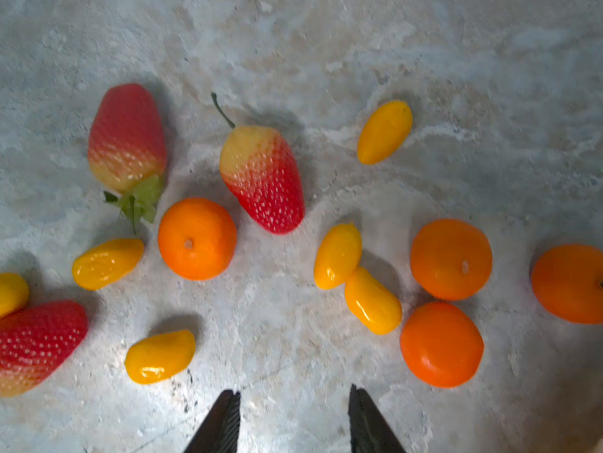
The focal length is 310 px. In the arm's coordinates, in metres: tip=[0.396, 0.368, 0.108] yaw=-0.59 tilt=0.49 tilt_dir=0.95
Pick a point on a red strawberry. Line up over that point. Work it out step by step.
Red strawberry: pixel (258, 166)
Going straight down, the gripper lands at: (285, 321)
Gap right in the picture ≈ -0.015 m
Gap up in the picture ≈ 0.084 m
Picture right, in the arm's axes = (cos(yaw), sin(yaw)) = (cos(-0.59), sin(-0.59)) = (0.831, -0.556)
Picture up, in the arm's axes = (-sin(yaw), cos(yaw)) = (0.556, 0.831)
Move = gap right · picture right + gap up · picture up = -0.015 · (0.831, -0.556) + 0.084 · (0.556, 0.831) = (0.034, 0.078) m
Target = tip + move = (0.396, 0.368) + (0.034, 0.078) = (0.430, 0.446) m
Distance to move = √(0.034² + 0.078²) = 0.085 m
Lined up before the move (within 0.02 m)? 0.085 ≥ 0.02, so no
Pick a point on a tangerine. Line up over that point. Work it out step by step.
Tangerine: pixel (198, 229)
Going straight down, the gripper lands at: (285, 321)
Gap right in the picture ≈ -0.046 m
Gap up in the picture ≈ 0.052 m
Picture right, in the arm's axes = (cos(yaw), sin(yaw)) = (cos(-0.59), sin(-0.59)) = (0.831, -0.556)
Picture up, in the arm's axes = (-sin(yaw), cos(yaw)) = (0.556, 0.831)
Move = gap right · picture right + gap up · picture up = -0.046 · (0.831, -0.556) + 0.052 · (0.556, 0.831) = (-0.009, 0.069) m
Target = tip + move = (0.396, 0.368) + (-0.009, 0.069) = (0.387, 0.437) m
Distance to move = √((-0.009)² + 0.069²) = 0.070 m
Lined up before the move (within 0.02 m)? 0.070 ≥ 0.02, so no
